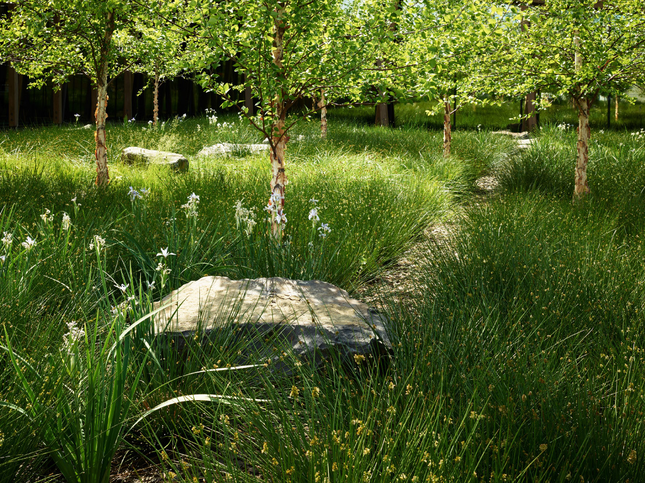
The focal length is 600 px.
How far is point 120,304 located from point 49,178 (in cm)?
385

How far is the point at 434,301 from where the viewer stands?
2.96 meters

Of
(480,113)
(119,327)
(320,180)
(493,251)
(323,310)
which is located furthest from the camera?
(480,113)

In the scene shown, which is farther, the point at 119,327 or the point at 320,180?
the point at 320,180

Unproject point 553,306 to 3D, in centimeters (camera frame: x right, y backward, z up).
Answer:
(118, -303, -33)

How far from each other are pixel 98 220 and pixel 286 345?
2461 millimetres

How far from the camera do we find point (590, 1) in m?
5.06

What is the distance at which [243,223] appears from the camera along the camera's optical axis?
4117 millimetres

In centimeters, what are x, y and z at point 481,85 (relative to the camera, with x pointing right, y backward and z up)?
(165, -619, 162)

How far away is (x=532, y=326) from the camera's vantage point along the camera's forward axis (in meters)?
2.79

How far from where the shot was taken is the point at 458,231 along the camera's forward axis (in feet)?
18.5

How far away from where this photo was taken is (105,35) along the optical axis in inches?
240

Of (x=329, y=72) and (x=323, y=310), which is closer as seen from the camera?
(x=323, y=310)

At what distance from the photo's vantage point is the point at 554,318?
291 cm

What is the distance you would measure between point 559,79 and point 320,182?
111 inches

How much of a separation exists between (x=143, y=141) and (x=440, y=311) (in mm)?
10039

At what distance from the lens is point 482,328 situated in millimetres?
2669

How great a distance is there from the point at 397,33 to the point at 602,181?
4036 millimetres

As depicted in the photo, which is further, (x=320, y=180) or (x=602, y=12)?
(x=320, y=180)

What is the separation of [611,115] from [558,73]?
9.37 metres

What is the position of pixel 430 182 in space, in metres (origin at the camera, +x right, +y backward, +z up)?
(1.43, -7.88, 0.79)

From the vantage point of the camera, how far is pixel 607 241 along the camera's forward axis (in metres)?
4.65

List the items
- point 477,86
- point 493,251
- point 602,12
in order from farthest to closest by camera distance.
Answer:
point 477,86, point 602,12, point 493,251
